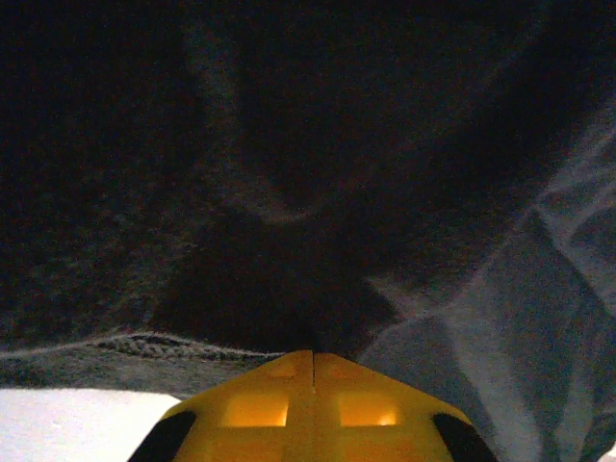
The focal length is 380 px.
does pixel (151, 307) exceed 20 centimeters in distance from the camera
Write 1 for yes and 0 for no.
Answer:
0
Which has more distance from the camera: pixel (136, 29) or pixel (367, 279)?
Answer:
pixel (367, 279)
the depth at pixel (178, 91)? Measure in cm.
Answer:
approx. 6.7 centimeters
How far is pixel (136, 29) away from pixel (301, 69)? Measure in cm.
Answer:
approx. 2.9 centimeters
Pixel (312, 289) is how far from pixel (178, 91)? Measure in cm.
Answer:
approx. 5.5 centimeters
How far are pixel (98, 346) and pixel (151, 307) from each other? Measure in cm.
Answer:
approx. 1.5 centimeters
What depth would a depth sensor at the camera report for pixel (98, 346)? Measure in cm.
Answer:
approx. 8.2 centimeters
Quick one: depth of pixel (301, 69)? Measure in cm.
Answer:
approx. 7.3 centimeters
